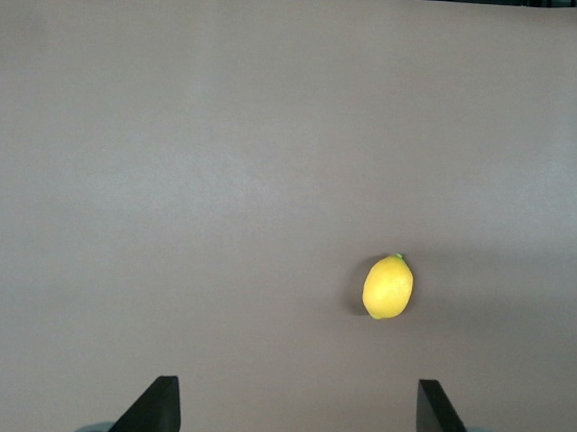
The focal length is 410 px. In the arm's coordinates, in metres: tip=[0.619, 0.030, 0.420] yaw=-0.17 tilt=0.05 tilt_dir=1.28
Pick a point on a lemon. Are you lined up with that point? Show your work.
Lemon: pixel (387, 288)
Going straight down, the gripper lands at: (316, 279)
Gap right in the image ≈ 0.095 m
Gap up in the image ≈ -0.007 m
Image right, in the arm's axes = (cos(yaw), sin(yaw)) = (cos(-0.17), sin(-0.17)) = (0.986, -0.169)
Image up, in the arm's axes = (-sin(yaw), cos(yaw)) = (0.169, 0.986)
Move = gap right × image right + gap up × image up = 0.095 × (0.986, -0.169) + (-0.007) × (0.169, 0.986) = (0.092, -0.023) m
Goal = tip + move = (0.619, 0.030) + (0.092, -0.023) = (0.711, 0.007) m
Length of the move = √(0.092² + (-0.023)²) = 0.095 m
Lined up (within 0.02 m)? 0.095 ≥ 0.02, so no
